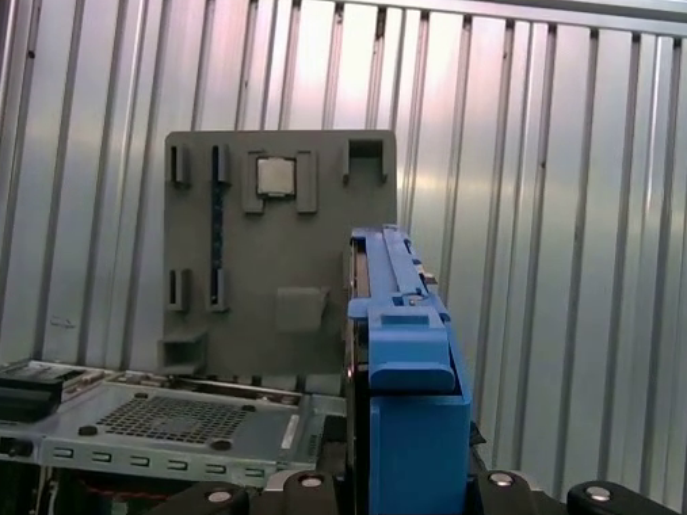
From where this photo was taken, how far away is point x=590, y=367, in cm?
approximately 48.5 centimeters
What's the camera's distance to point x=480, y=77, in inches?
approximately 19.2 inches
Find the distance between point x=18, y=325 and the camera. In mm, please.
approximately 494 millimeters
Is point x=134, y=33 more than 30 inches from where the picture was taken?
no
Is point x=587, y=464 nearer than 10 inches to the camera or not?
no
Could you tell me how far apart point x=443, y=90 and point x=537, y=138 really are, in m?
approximately 0.098 meters
